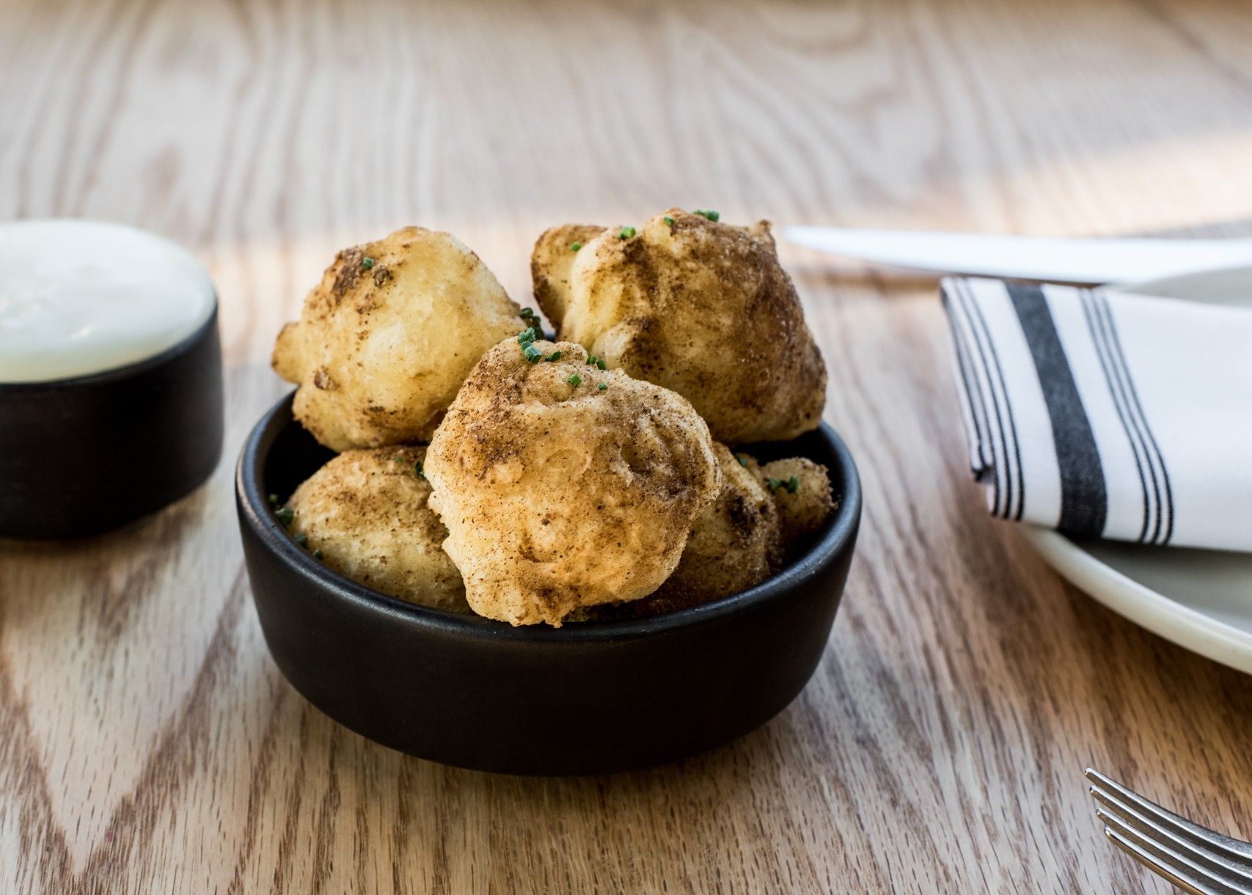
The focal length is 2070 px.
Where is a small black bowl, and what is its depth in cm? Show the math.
Position in the image: (536, 667)
Endpoints: (260, 622), (816, 662)
Span in the image = sqrt((816 - 260)^2 + (662 - 622)^2) = 557 px
Actual span ≈ 11.2 cm
Distance = focal length * actual span / span in the image = 2070 * 11.2 / 557 = 41.6 cm
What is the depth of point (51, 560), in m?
0.51
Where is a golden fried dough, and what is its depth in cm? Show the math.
Position in the image: (566, 482)
Endpoints: (431, 502), (716, 460)
Span in the image = sqrt((716 - 431)^2 + (502 - 460)^2) = 288 px
Actual span ≈ 5.6 cm
Distance = focal length * actual span / span in the image = 2070 * 5.6 / 288 = 40.2 cm
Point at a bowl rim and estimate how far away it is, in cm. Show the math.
Position in the image: (506, 631)
Endpoints: (240, 521), (837, 561)
Span in the image = sqrt((837 - 240)^2 + (561 - 521)^2) = 598 px
Actual span ≈ 12.0 cm
Distance = focal length * actual span / span in the image = 2070 * 12.0 / 598 = 41.5 cm
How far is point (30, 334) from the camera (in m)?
0.49
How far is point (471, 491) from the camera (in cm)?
40.2
